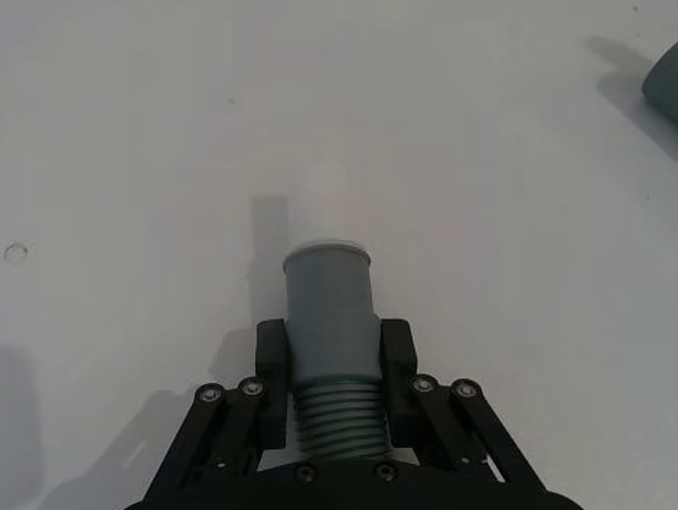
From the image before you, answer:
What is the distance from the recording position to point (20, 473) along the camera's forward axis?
0.448 ft

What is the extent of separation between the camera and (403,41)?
0.732ft

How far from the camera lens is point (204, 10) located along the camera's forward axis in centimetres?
21.8

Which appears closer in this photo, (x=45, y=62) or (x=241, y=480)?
(x=241, y=480)

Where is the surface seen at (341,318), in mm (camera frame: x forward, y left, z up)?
(152, 0, -17)

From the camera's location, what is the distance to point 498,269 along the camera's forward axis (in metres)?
0.183

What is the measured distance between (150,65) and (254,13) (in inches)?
1.85

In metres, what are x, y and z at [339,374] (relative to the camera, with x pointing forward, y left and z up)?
(0.145, 0.000, -0.031)

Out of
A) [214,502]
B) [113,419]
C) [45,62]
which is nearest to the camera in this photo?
[214,502]

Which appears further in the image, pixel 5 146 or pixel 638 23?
pixel 638 23

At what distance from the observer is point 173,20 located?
213 mm

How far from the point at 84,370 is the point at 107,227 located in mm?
44

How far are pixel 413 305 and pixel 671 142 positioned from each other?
12.4 centimetres

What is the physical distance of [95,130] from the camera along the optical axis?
7.28 inches

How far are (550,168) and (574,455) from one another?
9.7 centimetres

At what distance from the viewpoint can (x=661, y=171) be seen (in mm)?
209

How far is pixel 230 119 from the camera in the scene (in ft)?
0.640

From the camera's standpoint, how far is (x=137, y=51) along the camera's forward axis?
204mm

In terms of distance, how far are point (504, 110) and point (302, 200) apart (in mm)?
85

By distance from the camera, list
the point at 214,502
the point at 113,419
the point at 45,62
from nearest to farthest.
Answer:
the point at 214,502 → the point at 113,419 → the point at 45,62

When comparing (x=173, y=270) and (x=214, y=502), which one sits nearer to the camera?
(x=214, y=502)

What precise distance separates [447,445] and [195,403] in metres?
0.061

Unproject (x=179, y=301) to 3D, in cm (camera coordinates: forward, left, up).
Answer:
(16.3, 4.6, -1.3)
